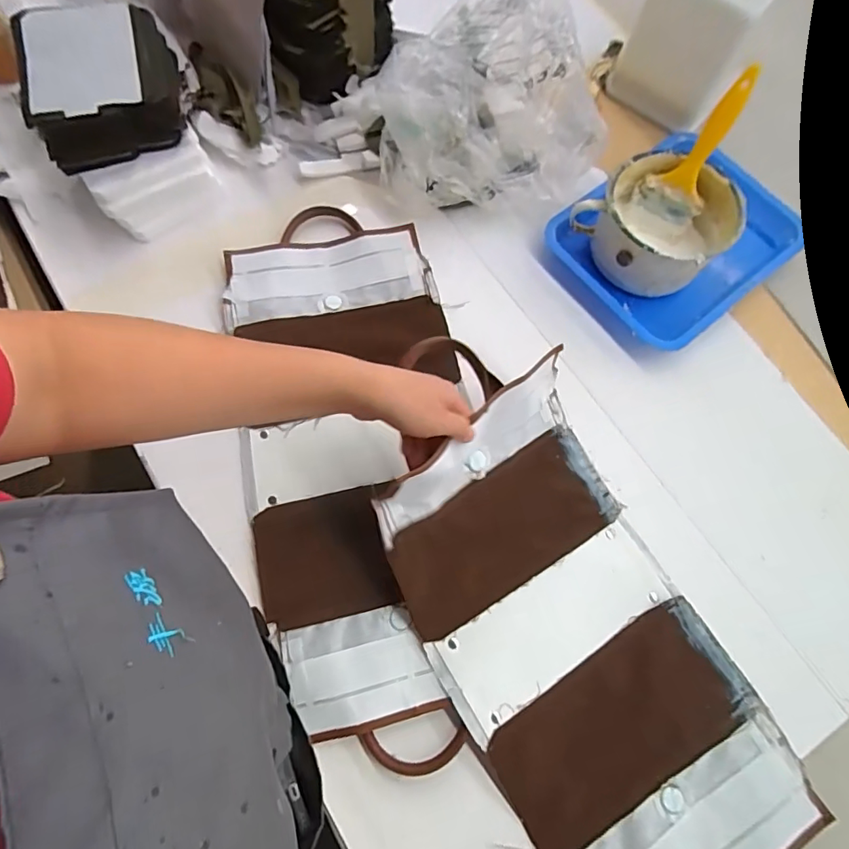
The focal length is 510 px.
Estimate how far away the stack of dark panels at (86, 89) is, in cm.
56.2
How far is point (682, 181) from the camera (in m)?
0.55
